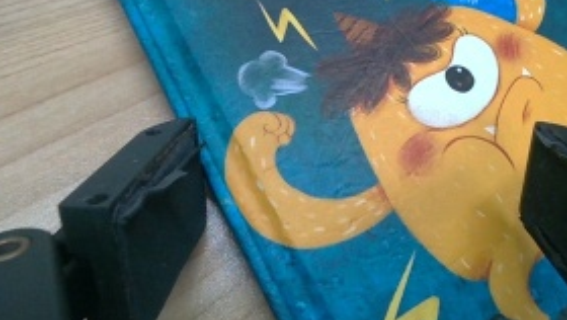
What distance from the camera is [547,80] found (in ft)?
0.38

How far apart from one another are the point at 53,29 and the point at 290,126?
0.07 meters

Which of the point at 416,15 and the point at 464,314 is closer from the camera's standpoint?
the point at 464,314

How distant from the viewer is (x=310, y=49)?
0.11 metres

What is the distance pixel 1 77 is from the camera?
11.5cm

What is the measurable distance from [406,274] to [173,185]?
2.00 inches

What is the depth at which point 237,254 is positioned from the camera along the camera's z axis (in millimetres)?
100

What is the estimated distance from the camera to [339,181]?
0.320 feet

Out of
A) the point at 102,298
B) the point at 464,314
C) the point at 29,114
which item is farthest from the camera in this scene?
the point at 29,114

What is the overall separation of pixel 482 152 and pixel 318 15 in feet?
0.18

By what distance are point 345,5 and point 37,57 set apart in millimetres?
80

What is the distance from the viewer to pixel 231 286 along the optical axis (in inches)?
3.92

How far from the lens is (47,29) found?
12.2 centimetres

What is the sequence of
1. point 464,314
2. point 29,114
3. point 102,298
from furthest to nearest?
point 29,114 → point 464,314 → point 102,298

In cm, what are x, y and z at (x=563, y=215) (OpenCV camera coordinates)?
(5.3, 1.1, 7.7)

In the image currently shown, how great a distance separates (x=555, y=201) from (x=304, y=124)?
0.06 meters

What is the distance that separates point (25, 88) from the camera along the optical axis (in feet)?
0.38

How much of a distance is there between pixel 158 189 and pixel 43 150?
4.8 centimetres

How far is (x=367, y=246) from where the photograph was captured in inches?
3.66

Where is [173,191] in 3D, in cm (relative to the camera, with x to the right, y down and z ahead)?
(-1.9, 0.6, 8.1)

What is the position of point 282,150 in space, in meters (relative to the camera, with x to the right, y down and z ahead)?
(0.000, -0.002, 0.100)

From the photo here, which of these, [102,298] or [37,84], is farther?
[37,84]
